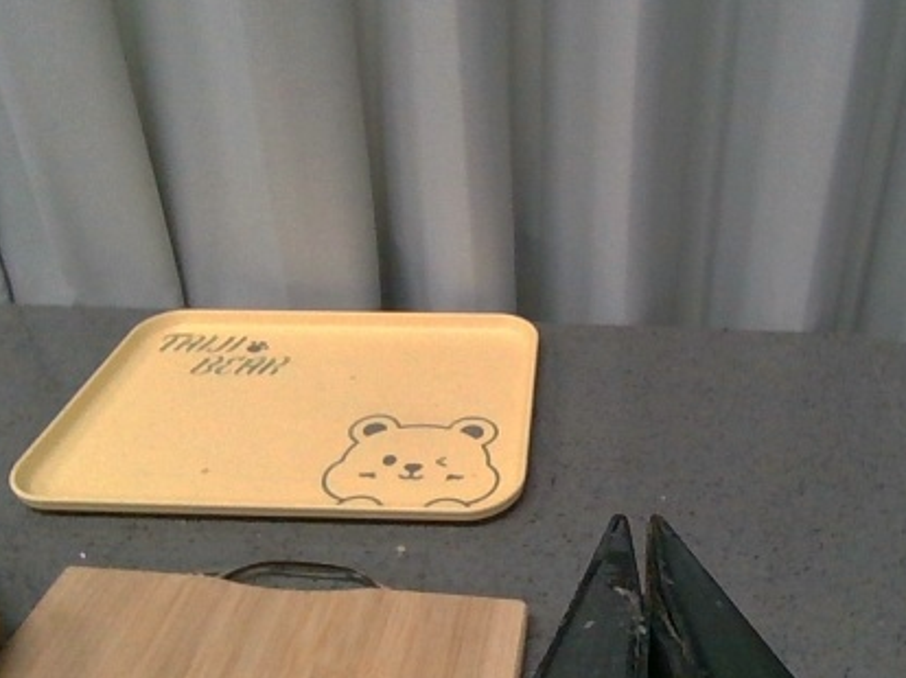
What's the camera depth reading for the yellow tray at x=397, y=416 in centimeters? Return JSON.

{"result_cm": 58.4}

